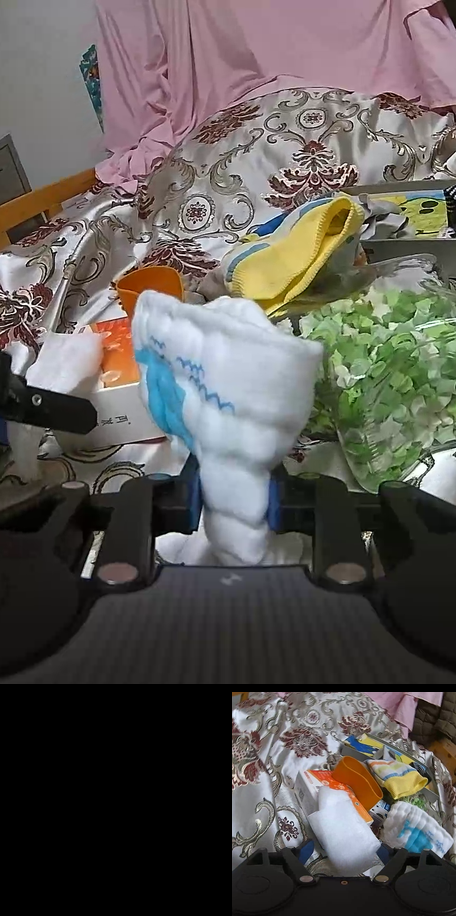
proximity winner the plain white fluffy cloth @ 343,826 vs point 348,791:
plain white fluffy cloth @ 343,826
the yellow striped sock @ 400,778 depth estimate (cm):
23.5
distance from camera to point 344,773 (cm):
20.4
